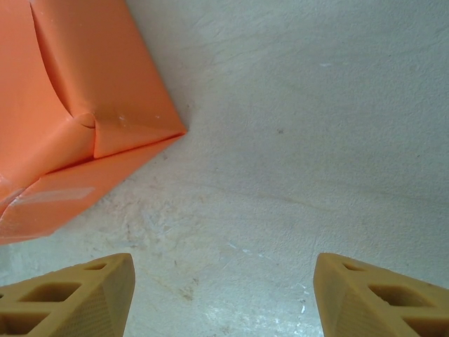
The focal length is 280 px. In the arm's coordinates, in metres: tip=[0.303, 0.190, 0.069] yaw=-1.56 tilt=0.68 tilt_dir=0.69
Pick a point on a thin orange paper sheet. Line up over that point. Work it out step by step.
Thin orange paper sheet: pixel (88, 112)
Going straight down, the gripper lands at: (275, 236)
Gap right in the picture ≈ -0.056 m
Gap up in the picture ≈ 0.057 m
Picture right, in the arm's axes = (cos(yaw), sin(yaw)) = (cos(-1.56), sin(-1.56)) = (0.011, -1.000)
Picture up, in the arm's axes = (-sin(yaw), cos(yaw)) = (1.000, 0.011)
Move = gap right · picture right + gap up · picture up = -0.056 · (0.011, -1.000) + 0.057 · (1.000, 0.011) = (0.056, 0.057) m
Goal = tip + move = (0.303, 0.190) + (0.056, 0.057) = (0.359, 0.247) m
Distance to move = √(0.056² + 0.057²) = 0.080 m
Lined up before moving (within 0.02 m)? 0.080 ≥ 0.02, so no
